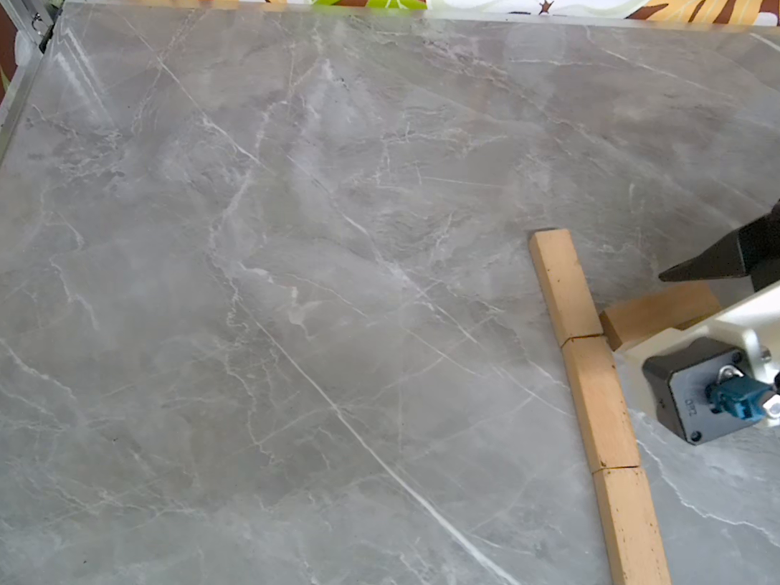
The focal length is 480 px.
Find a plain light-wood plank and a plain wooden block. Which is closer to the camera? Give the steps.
Plain light-wood plank: at (639, 573), depth ~ 24.9 cm
Plain wooden block: at (573, 312), depth ~ 30.6 cm
Comparison: 24.9 < 30.6
Closer: plain light-wood plank
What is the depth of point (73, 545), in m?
0.256
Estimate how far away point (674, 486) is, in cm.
28.1
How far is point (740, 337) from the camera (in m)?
0.191
